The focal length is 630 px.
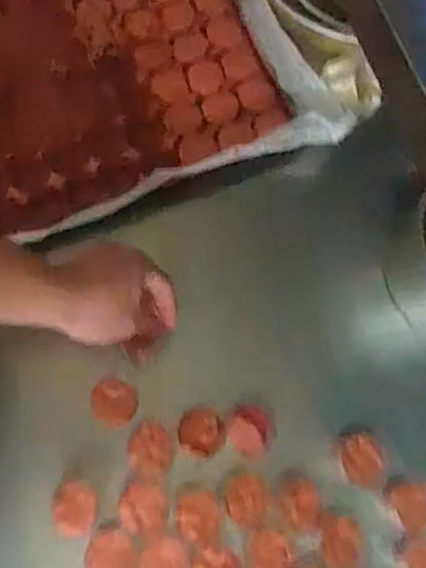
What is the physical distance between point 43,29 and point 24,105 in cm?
9.6

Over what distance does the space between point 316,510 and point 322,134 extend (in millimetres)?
361

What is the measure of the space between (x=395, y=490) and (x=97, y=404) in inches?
11.23

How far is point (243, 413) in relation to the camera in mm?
634

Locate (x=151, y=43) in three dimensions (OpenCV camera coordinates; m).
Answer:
(-0.072, -0.282, 0.701)

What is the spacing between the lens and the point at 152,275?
0.570 m

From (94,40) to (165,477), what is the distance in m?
0.474

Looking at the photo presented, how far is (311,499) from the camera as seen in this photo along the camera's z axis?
62.6 centimetres

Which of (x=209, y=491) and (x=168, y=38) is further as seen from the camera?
(x=168, y=38)

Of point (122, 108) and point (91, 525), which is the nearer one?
point (91, 525)

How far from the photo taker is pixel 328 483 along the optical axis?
2.061 ft

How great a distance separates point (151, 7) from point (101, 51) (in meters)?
0.081

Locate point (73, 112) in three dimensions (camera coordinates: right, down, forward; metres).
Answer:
(-0.159, -0.195, 0.685)

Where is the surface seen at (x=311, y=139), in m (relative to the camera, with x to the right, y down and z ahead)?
(0.103, -0.156, 0.668)

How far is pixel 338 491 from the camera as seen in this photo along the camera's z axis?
2.069 feet

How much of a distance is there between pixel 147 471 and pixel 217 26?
0.483 m

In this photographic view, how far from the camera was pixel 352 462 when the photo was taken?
2.084ft

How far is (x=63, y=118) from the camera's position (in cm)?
68.4

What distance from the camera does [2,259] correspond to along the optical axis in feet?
1.457

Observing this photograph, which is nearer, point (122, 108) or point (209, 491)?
point (209, 491)

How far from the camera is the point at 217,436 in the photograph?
2.061 feet
